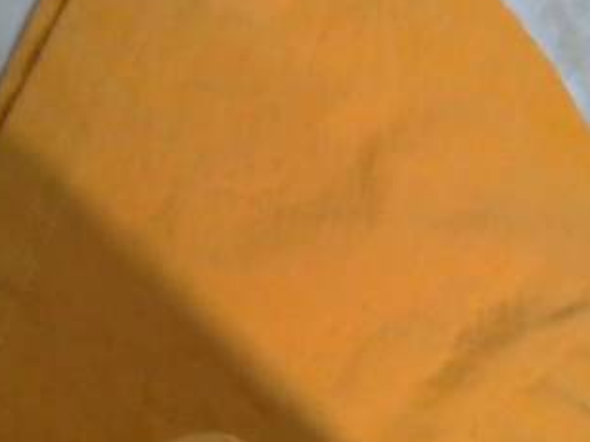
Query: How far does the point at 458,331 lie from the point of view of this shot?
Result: 28.1cm
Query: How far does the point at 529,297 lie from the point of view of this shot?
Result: 31.6cm
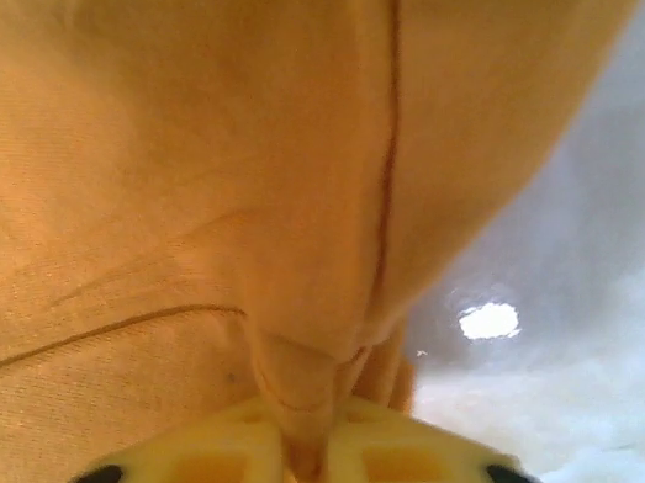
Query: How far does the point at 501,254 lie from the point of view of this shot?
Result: 9.6cm
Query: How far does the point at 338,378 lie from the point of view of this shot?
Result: 8.9cm
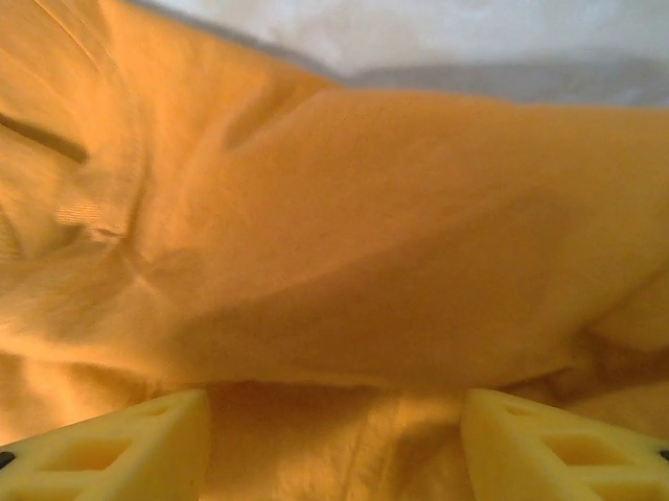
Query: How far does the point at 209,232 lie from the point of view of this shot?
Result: 11.4cm
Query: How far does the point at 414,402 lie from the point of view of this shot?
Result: 10.8cm
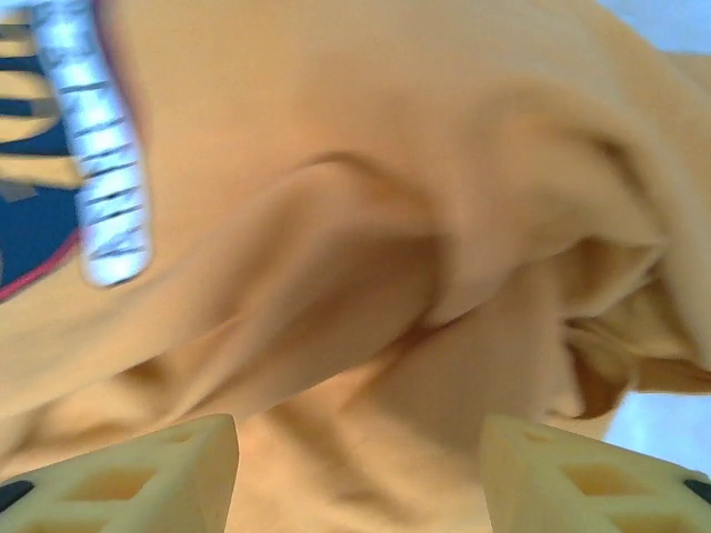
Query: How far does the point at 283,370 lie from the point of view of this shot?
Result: 13.3cm
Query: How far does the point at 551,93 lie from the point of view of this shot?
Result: 12.5cm
